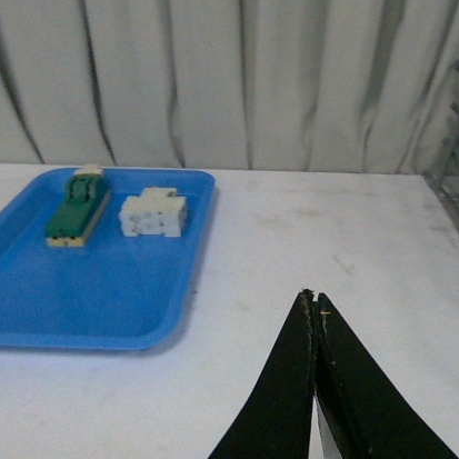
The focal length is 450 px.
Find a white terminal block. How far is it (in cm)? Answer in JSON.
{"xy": [156, 211], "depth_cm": 55.8}
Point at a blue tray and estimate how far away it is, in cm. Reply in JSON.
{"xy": [10, 291], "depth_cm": 48.6}
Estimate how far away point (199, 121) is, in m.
0.667
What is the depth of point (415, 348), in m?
0.428
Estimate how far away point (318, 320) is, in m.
0.086
